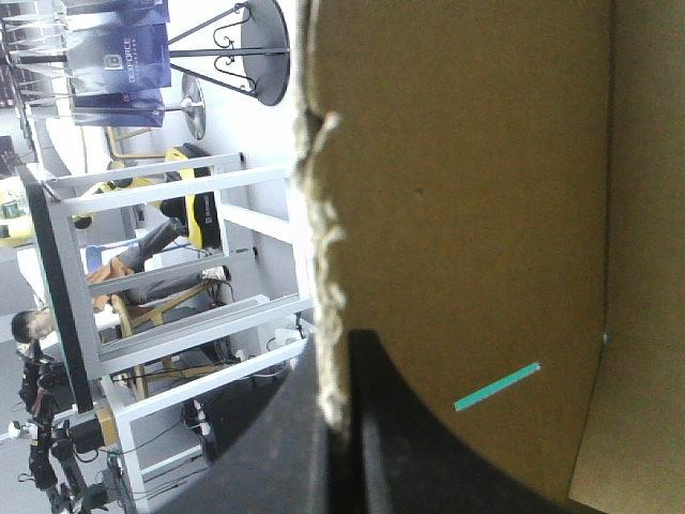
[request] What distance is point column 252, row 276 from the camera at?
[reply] 3.09 metres
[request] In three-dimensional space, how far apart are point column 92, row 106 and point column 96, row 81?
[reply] 0.12 metres
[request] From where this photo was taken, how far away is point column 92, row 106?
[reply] 2.25 metres
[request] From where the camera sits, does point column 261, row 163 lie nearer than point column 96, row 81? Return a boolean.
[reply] False
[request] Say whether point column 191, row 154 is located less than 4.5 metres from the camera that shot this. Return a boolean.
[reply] True
